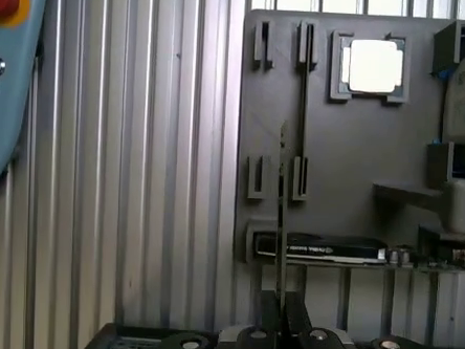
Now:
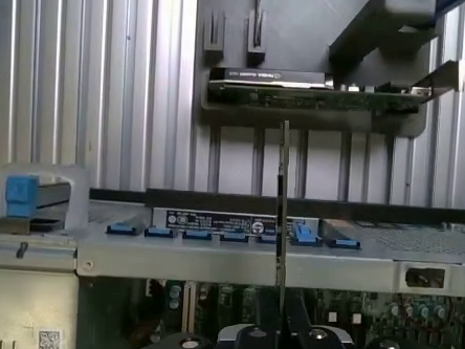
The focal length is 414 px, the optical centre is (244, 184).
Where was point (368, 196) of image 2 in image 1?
[410, 331]
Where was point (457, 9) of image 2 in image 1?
out of view
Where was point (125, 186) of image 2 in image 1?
[165, 321]
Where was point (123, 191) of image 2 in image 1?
[161, 328]
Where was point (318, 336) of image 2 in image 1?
on the gripper
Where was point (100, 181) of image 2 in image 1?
[140, 316]
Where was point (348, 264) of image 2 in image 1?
out of view
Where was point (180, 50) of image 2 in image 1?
[221, 186]
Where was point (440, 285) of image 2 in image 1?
out of view
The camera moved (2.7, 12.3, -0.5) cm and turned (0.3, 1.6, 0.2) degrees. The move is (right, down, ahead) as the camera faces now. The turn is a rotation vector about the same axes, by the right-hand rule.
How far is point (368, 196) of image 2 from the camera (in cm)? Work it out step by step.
Same point in image 1: (410, 331)
Lens distortion: small
With the camera's turn undone = (410, 331) rotated by (-0.3, -1.6, -0.2) degrees = (398, 331)
Shift in y = 331 − 196 = 135 px
Pixels from centre = 331 − 184 = 147 px
Depth = (focal length × move down − pixels from centre × move ahead) / shift = (414 × 12.3 − 147 × (-0.5)) / 135 = (5092.2 − (-73.5)) / 135 = 5165.7 / 135 = 38.3 cm
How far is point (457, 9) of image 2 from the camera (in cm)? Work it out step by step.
Same point in image 1: out of view, so can't triangulate
Depth by eye ≈ 37.3 cm
